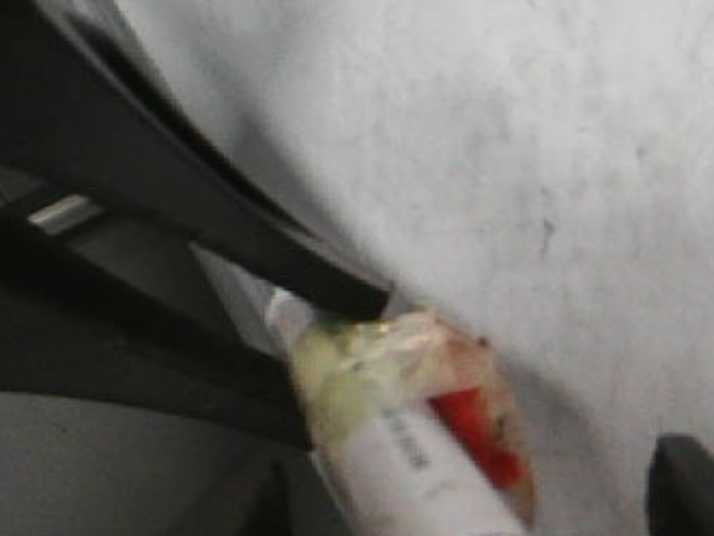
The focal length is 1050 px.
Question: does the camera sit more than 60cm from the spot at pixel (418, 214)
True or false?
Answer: false

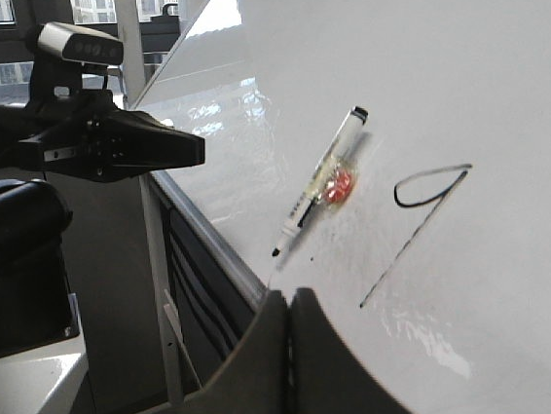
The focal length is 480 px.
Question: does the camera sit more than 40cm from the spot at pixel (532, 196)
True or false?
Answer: false

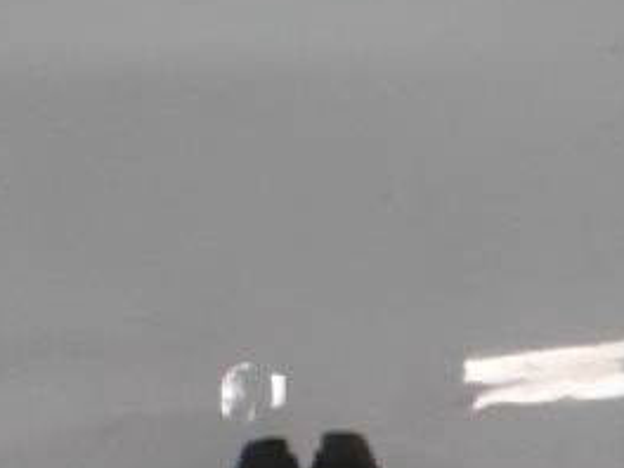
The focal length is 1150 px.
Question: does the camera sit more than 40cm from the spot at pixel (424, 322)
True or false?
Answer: false

